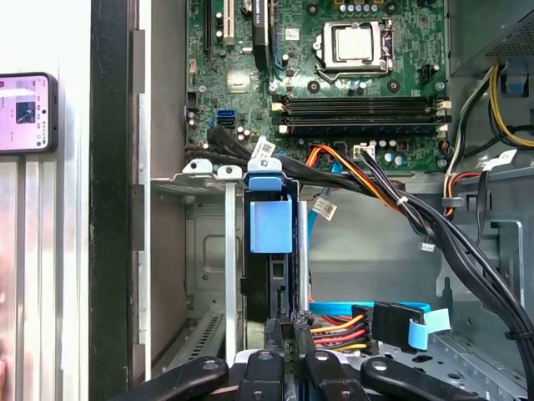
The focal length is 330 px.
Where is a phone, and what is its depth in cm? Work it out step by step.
Location: (25, 113)
Endpoints: (29, 73), (29, 153)
Size in the image = 153 - 73 = 80 px
Actual size ≈ 7.9 cm
Depth = focal length · actual size / size in the image = 330 · 7.9 / 80 = 32.6 cm
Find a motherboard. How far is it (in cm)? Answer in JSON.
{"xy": [359, 75], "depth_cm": 31.0}
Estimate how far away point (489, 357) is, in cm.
25.2
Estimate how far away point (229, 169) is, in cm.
16.9
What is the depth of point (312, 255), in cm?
32.4
